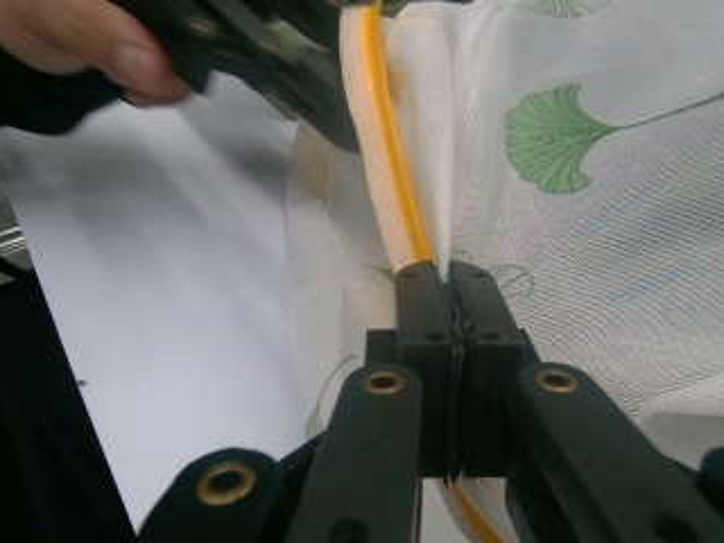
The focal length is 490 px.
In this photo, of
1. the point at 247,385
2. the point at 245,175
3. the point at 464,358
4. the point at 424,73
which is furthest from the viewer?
the point at 245,175

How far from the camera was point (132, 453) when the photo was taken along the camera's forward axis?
0.20 m

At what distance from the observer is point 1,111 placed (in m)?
0.25

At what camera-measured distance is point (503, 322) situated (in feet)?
0.27

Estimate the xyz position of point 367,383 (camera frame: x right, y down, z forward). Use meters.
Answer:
(0.001, 0.016, 0.071)

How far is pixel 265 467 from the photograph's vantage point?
60 mm

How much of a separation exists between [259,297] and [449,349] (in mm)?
183

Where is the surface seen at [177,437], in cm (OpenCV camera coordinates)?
(-7.3, 6.7, 20.2)

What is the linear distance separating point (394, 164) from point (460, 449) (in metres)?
0.08

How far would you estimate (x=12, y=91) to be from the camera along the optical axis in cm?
23.9

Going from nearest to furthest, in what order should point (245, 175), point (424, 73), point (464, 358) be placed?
point (464, 358)
point (424, 73)
point (245, 175)

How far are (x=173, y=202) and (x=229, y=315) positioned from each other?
0.304 feet

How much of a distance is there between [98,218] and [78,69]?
0.09m

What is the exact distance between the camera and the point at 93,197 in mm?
297

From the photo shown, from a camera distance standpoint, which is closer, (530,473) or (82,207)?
(530,473)

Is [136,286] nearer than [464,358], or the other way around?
[464,358]

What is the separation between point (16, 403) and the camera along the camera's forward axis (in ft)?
0.98

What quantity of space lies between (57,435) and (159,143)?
18.7cm

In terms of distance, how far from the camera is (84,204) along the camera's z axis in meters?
0.29

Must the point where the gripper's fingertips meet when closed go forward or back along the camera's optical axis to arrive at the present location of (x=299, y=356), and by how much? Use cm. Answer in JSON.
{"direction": "forward", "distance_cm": 11.5}

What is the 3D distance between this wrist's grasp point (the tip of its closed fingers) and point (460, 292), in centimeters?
1.7

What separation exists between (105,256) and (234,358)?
98 millimetres

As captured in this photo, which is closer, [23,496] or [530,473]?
[530,473]

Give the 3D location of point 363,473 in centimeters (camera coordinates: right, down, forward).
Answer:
(0.0, 2.3, 5.6)

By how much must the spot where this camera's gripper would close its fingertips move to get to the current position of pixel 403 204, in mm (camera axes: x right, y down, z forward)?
(-5, -25, 25)

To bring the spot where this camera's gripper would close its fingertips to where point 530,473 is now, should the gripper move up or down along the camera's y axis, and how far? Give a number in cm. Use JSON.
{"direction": "down", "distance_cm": 2.2}

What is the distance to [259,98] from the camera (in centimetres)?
36.8
